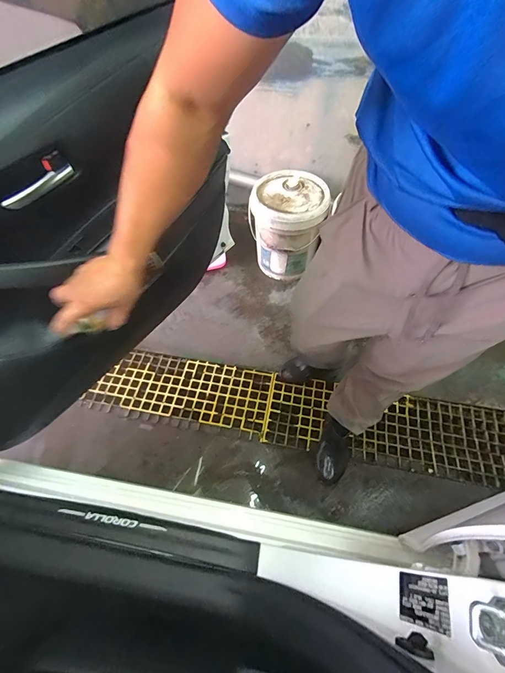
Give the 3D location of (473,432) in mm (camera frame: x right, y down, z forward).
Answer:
(780, 337, 1140)

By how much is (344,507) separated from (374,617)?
0.59 m

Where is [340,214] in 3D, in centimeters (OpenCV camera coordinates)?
(14.1, -19.6, 51.9)

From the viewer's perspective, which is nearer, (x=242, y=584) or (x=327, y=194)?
(x=242, y=584)

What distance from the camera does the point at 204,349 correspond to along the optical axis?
52.31 inches

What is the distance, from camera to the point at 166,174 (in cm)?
38.3

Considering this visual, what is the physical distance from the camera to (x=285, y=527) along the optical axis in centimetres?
78.0

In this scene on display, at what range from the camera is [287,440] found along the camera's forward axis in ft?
3.69

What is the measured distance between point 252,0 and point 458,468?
128.2 centimetres

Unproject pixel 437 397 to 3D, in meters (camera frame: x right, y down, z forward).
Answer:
(0.697, 0.232, 1.220)

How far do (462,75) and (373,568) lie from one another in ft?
1.92

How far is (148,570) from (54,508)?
261mm

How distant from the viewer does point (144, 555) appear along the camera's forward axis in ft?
2.10

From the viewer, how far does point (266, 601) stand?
0.57 meters

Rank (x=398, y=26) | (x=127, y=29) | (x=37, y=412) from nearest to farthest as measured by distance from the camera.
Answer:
1. (x=398, y=26)
2. (x=127, y=29)
3. (x=37, y=412)

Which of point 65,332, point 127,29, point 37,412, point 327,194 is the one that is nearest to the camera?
point 65,332

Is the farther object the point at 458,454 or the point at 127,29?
the point at 458,454

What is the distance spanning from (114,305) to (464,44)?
455mm

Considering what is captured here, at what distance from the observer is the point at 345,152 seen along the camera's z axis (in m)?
1.32

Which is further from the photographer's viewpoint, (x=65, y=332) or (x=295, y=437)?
(x=295, y=437)

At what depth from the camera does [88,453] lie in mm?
1087

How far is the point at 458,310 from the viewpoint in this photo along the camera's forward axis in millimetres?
498

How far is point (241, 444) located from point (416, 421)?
24.85 inches
